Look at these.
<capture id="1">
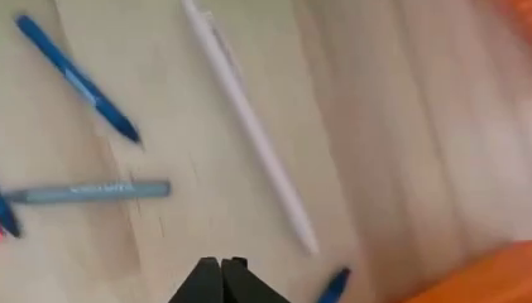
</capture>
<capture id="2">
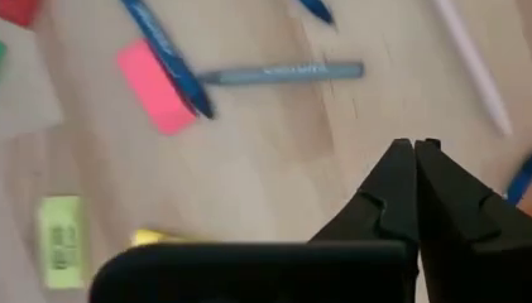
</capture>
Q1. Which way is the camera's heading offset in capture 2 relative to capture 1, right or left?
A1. Left

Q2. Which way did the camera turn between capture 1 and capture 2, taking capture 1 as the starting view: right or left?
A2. Left

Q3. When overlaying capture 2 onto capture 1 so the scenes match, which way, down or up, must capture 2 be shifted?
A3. Down

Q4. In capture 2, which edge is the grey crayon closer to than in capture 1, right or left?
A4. Right

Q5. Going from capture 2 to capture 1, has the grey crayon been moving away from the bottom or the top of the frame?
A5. The top

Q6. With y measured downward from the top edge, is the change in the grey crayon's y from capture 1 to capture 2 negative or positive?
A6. Negative

